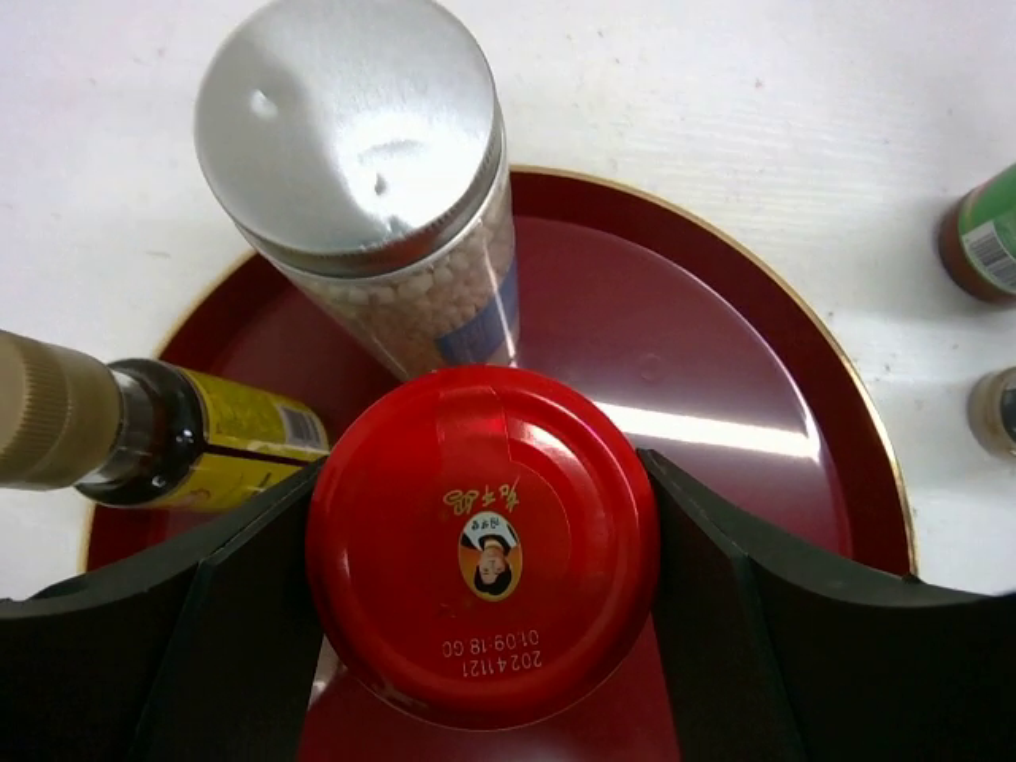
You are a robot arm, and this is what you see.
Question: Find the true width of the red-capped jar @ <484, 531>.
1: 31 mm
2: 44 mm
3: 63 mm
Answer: 3: 63 mm

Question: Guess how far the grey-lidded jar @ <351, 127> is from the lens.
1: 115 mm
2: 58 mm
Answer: 1: 115 mm

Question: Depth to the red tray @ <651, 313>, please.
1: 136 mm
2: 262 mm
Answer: 2: 262 mm

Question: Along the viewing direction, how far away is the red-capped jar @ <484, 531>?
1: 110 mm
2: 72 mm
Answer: 1: 110 mm

